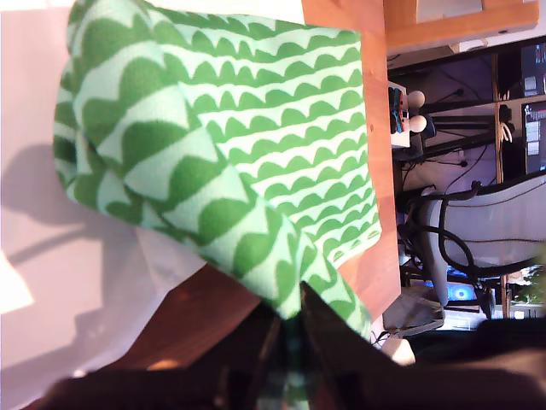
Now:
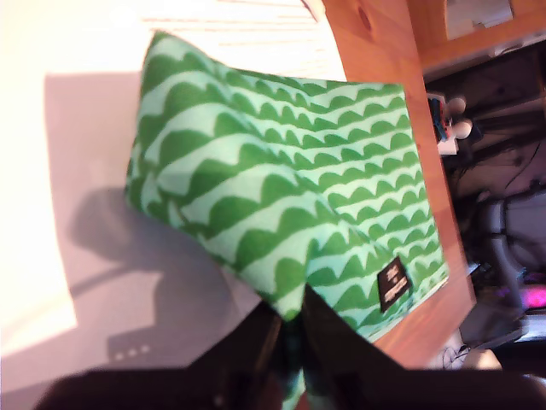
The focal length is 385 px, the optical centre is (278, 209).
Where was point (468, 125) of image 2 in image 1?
[424, 119]
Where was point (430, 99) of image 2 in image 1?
[391, 87]
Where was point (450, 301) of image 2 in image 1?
[378, 287]
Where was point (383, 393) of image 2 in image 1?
on the gripper
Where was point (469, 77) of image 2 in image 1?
[432, 73]
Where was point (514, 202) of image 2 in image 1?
[454, 199]
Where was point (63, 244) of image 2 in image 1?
out of view
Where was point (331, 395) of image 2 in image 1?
on the gripper
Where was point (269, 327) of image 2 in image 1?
on the gripper
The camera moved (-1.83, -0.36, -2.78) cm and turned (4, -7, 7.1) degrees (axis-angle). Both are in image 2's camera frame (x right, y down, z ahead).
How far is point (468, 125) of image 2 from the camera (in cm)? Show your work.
Match in image 1: (424, 119)
Lens distortion: small
Without the rotation = (424, 119) rotated by (-4, 7, -7.1) degrees = (466, 122)
Shift in y = 122 - 125 = -3 px, too small to triangulate
Depth ≈ 191.8 cm
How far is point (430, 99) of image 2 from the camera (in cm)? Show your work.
Match in image 1: (391, 87)
Lens distortion: small
Without the rotation = (391, 87) rotated by (-4, 7, -7.1) degrees = (426, 95)
Shift in x = 426 - 430 = -4 px, too small to triangulate
Depth ≈ 176.3 cm
